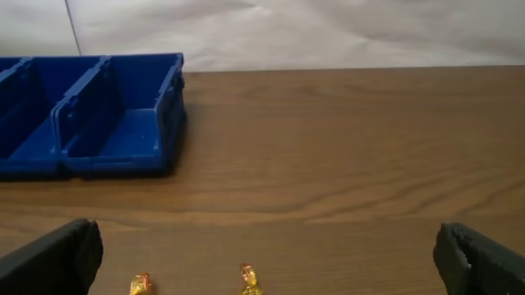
Question: What advance is still needed to bring the fingertips level with the gold-wrapped candy seen at <139, 292> in cm? No need to be exact. Reply in plain English.
Answer: Approximately 9 cm.

Question: what's the in-plane offset to the gold-wrapped candy seen at <139, 292> from the tool tip's line
Measure in cm. No need to be exact. Reply in plain English.
Answer: Adjust 10 cm to the left and 16 cm down.

